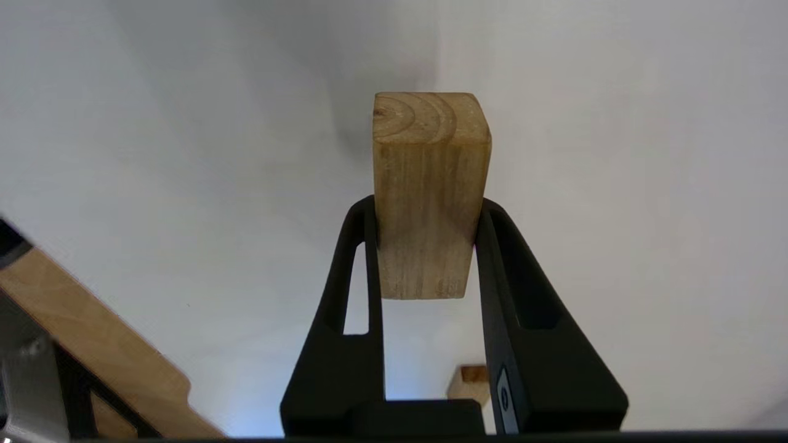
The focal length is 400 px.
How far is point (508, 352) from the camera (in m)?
0.074
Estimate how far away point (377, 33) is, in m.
0.129
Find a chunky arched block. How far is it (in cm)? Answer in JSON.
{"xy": [427, 191], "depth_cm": 10.1}
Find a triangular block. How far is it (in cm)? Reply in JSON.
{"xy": [468, 383], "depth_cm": 31.4}
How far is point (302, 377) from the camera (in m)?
0.068
